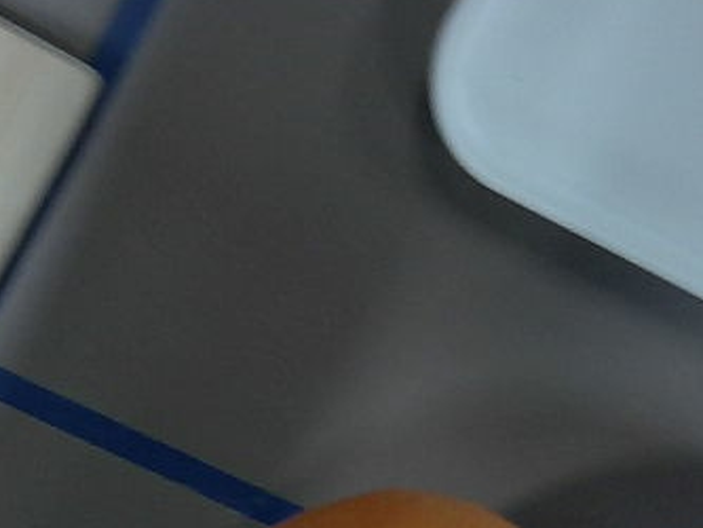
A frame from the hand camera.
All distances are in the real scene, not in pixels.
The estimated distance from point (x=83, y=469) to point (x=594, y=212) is 17 centimetres.
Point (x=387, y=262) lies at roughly 28 centimetres from the camera.
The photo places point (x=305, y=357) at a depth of 29 centimetres.
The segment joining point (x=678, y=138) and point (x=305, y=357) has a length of 12 centimetres.
